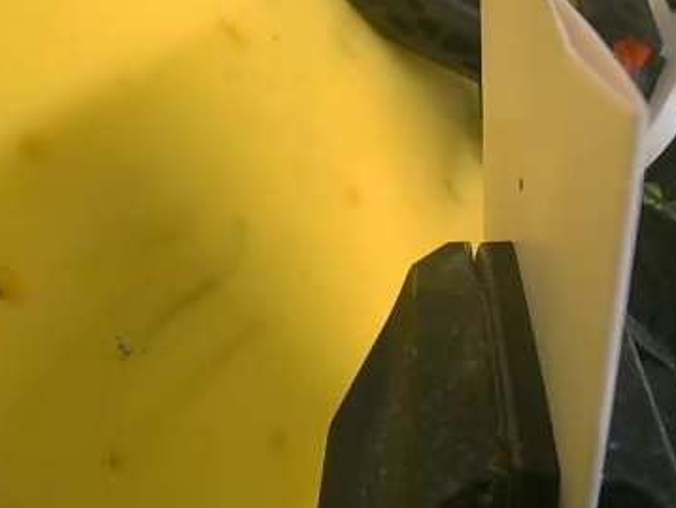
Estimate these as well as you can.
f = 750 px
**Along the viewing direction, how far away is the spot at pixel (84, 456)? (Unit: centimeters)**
about 11.0cm

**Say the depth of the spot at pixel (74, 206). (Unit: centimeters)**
about 12.3cm

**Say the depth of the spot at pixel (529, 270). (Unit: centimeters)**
about 7.1cm

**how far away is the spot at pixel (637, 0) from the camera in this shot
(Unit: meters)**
about 0.211m

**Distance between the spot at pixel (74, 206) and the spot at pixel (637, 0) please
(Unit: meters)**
about 0.172m

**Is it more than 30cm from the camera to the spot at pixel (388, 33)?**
no

